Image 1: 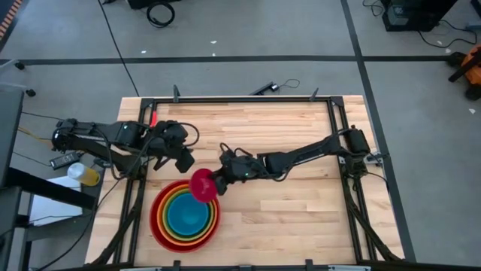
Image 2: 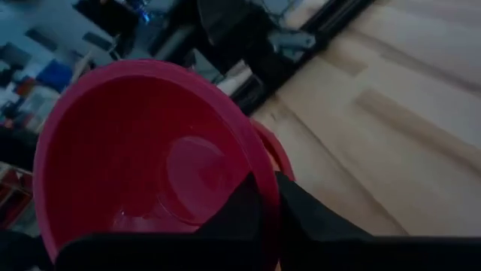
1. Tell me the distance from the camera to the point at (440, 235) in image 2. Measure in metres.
about 0.200 metres
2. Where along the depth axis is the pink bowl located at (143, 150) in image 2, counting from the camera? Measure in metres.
about 0.141 metres
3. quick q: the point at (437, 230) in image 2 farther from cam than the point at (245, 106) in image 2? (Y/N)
N
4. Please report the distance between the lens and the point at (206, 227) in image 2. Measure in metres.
about 0.059 metres
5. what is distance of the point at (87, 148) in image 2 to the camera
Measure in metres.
about 0.128 metres
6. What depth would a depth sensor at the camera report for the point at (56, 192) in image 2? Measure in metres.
about 0.124 metres
